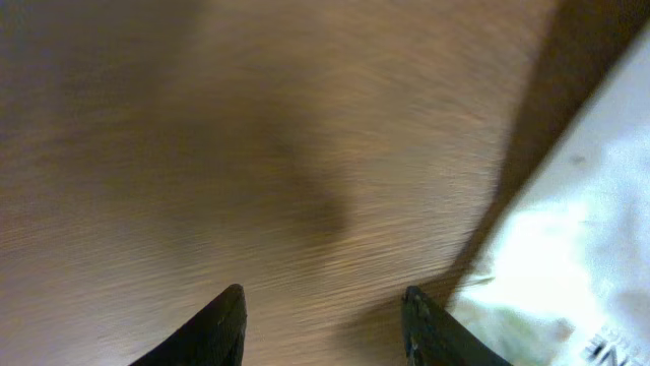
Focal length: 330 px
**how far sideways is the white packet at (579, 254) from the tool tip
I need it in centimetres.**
right: 9.6

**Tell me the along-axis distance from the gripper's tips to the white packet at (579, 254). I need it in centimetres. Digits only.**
2.9

